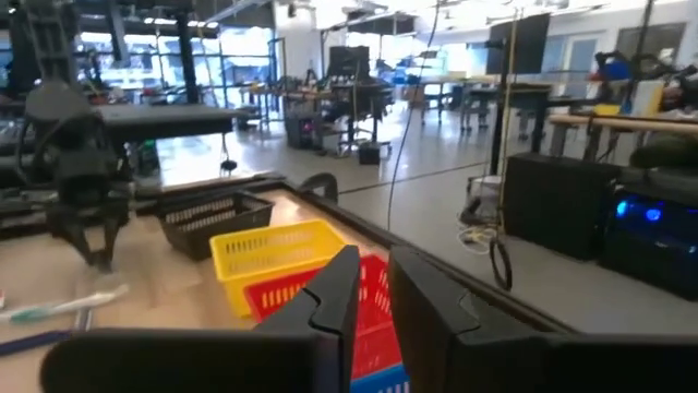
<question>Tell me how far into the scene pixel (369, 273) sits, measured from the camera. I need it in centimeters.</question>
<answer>40 centimeters.</answer>
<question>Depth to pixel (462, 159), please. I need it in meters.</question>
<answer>4.49 meters.</answer>
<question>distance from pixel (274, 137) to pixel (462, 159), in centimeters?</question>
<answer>266 centimeters.</answer>
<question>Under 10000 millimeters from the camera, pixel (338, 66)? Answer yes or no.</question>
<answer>Yes.</answer>
